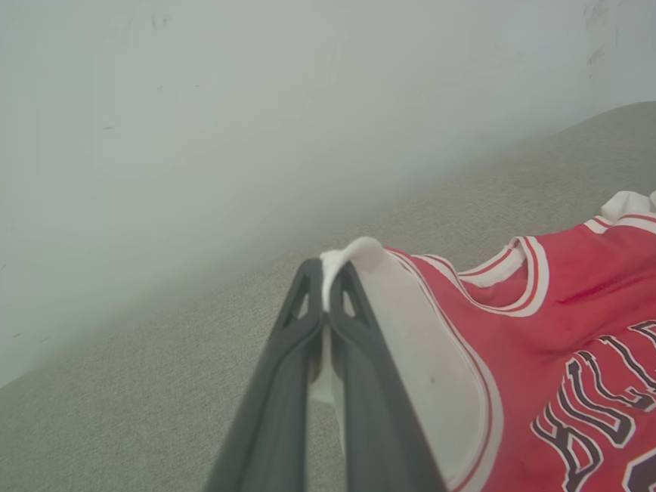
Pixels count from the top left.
camera-to-pale wall at 163,96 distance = 45 centimeters.
est. distance the garment at 617,336 to the pale wall at 163,96 = 52 centimeters.
pixel 276,119 farther than pixel 499,236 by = 13 centimeters.
camera-to-pixel 490,112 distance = 64 centimeters.
the garment at 617,336 range from camera = 26 centimeters.
foreground pick, pixel 98,107 vs pixel 406,17 = Pixel 98,107.
